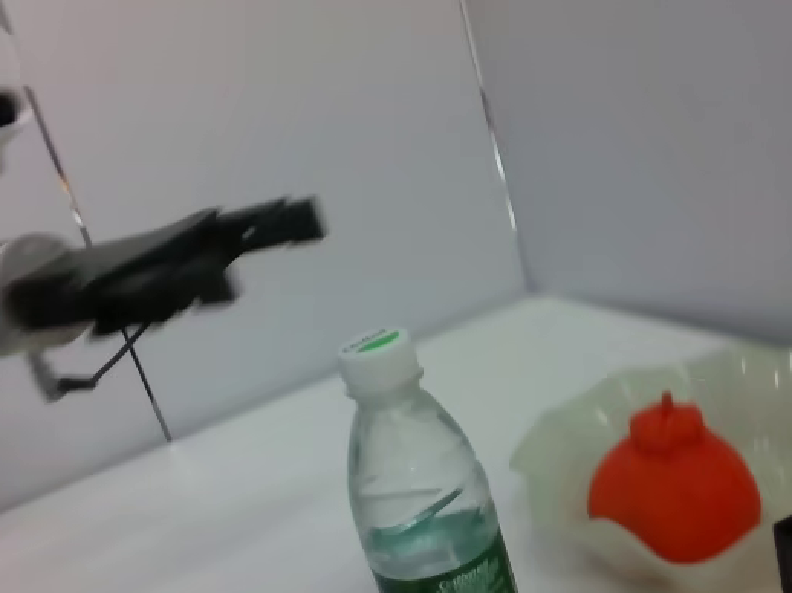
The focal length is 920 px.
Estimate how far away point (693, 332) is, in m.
0.774
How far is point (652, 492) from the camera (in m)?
0.457
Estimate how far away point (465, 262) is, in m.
0.946
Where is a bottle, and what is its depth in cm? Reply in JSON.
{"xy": [434, 554], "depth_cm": 37.6}
